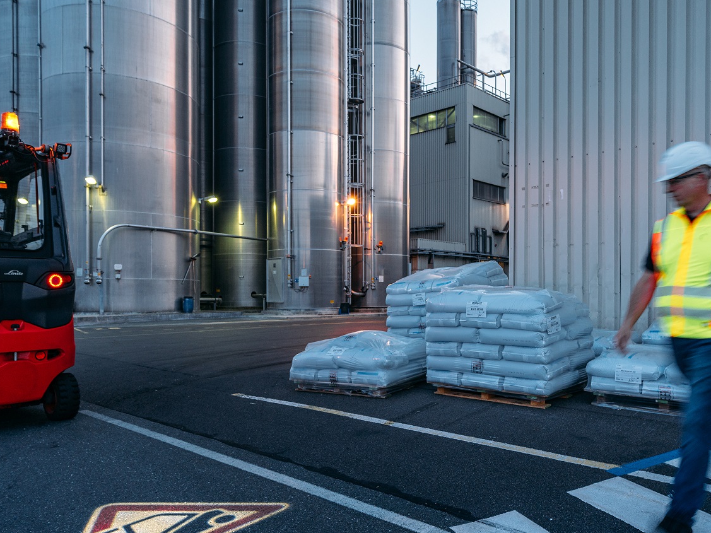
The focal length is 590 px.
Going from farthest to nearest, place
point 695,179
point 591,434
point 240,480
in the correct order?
point 591,434 → point 240,480 → point 695,179

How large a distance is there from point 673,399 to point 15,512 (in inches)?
218

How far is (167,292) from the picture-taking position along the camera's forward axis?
80.6 ft

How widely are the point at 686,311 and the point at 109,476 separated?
4023mm

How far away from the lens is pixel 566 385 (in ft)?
21.0

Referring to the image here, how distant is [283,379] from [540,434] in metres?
4.38

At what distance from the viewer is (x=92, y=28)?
2301 centimetres

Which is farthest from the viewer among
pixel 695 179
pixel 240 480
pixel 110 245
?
pixel 110 245

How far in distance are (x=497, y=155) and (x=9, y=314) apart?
116 ft

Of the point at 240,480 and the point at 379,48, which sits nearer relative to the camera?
the point at 240,480

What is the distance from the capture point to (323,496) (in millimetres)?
3814

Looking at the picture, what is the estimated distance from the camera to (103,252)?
2288 centimetres

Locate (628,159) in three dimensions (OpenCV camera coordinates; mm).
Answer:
(4475, -1748, 9281)

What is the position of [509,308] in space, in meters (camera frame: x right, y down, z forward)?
(1.67, 0.45, 6.21)

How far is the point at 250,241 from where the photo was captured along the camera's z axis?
2923 centimetres

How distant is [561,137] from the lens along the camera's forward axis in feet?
33.4

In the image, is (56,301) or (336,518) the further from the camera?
(56,301)

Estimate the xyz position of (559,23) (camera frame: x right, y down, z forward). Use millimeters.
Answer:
(3683, -4359, 10311)

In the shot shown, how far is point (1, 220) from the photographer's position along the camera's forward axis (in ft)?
20.9

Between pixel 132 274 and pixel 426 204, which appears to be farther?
pixel 426 204

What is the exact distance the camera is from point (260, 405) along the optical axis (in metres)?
6.79

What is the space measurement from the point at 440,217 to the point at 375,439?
32.8 m

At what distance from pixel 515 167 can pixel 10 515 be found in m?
9.32
